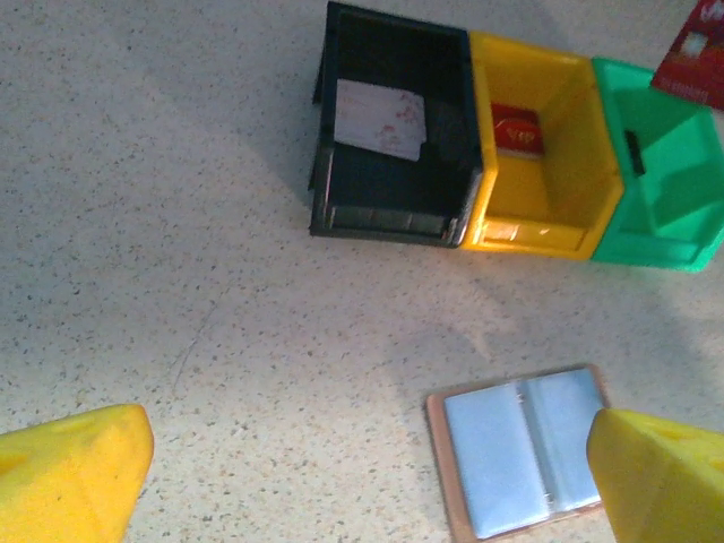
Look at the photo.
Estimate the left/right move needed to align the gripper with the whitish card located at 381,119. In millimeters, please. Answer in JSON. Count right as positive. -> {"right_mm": 10}
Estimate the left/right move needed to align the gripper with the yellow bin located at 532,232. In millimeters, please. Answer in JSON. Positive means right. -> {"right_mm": 131}
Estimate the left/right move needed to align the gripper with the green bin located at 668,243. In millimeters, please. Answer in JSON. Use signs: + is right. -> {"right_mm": 262}
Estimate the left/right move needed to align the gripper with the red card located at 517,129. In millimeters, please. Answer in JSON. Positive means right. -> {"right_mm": 145}
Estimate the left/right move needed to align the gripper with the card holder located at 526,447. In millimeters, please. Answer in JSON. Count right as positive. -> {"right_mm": 120}
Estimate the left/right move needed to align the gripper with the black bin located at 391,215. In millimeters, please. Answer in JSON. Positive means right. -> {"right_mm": 16}
